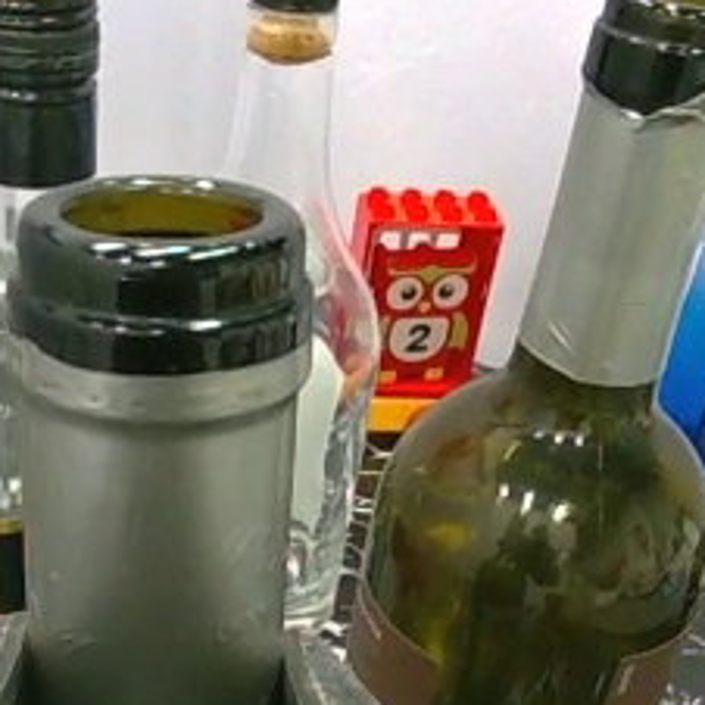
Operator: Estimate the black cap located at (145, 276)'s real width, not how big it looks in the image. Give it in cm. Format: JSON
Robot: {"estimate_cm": 2.6}
